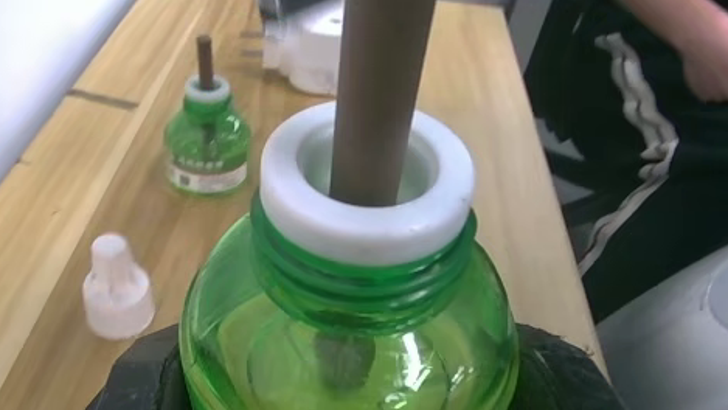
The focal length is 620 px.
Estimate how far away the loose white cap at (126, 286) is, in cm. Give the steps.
Actual size ≈ 2.5 cm
Edges: (83, 286), (151, 286)
Apparent size = 151 − 83 = 68 px
Distance = focal length × actual size / apparent size = 620 × 2.5 / 68 = 22.8 cm
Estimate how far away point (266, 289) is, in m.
0.070
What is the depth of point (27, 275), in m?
0.271
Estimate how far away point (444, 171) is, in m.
0.067
